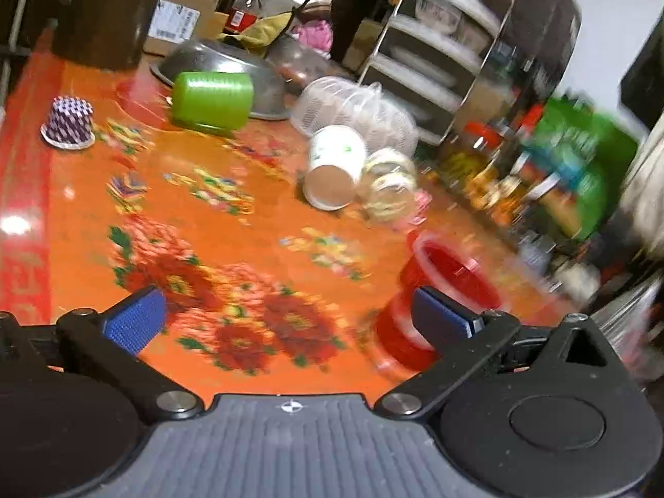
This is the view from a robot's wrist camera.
### In this image, is the white paper cup seen at (337, 156) narrower than 2 centimetres?
No.

### Who is nearer to the camera, the metal bowl seen at (195, 54) or the green cup seen at (215, 100)?
The green cup.

### To pick up the green cup seen at (215, 100), how wide is it across, in cm? Roughly is fine.
Roughly 9 centimetres.

### I'd like the distance from the camera to the white paper cup seen at (337, 156). I need it in cm. Roughly is fine.
Roughly 38 centimetres.

